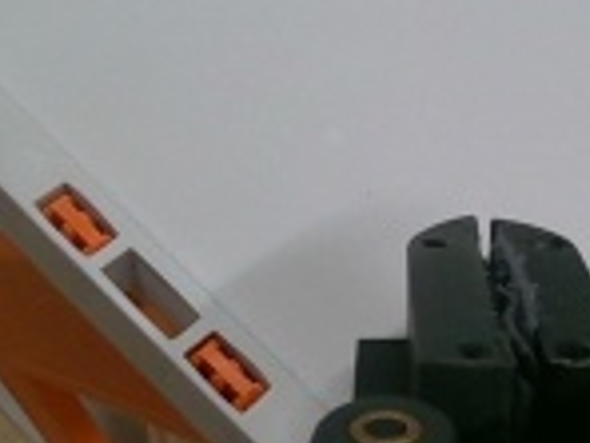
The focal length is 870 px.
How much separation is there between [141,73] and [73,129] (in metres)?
0.01

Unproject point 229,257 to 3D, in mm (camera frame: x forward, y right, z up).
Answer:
(112, -8, -5)

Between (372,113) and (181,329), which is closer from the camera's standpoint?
(181,329)

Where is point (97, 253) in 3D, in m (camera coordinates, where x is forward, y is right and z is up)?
(0.106, -0.023, -0.004)

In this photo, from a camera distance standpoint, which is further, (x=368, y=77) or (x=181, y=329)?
(x=368, y=77)

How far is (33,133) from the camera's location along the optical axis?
11.3cm

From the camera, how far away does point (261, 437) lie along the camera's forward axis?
0.317ft

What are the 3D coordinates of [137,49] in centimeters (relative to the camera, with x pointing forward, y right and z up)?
(12.6, -2.1, 2.4)

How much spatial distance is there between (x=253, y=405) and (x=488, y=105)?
6.0 cm

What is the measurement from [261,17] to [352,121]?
0.070 feet

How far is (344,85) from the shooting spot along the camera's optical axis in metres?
0.13

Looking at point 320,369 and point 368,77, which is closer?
point 320,369

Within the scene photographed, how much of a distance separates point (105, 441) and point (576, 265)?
0.518 ft

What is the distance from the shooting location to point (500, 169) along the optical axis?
12.5 centimetres

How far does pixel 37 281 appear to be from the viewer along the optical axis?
5.52 inches

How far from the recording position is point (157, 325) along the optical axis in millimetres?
107

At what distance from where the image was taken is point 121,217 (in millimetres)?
108

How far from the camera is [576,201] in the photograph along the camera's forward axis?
0.12m

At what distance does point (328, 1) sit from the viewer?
0.443 feet
